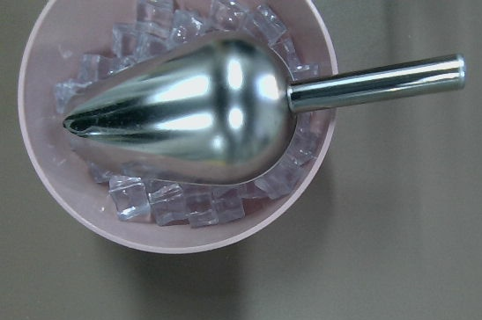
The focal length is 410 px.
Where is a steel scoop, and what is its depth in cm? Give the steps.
Location: (203, 113)
Edges: (239, 34), (286, 147)
Span in pixels = √((286 − 239)² + (147 − 34)²) = 122 px
Physical span ≈ 7.2 cm
Depth = focal length × physical span / span in pixels = 410 × 7.2 / 122 = 24.2 cm
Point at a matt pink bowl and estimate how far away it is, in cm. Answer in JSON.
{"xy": [71, 28], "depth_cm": 27.2}
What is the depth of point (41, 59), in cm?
26.3
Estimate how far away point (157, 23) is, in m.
0.293
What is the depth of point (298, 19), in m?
0.271
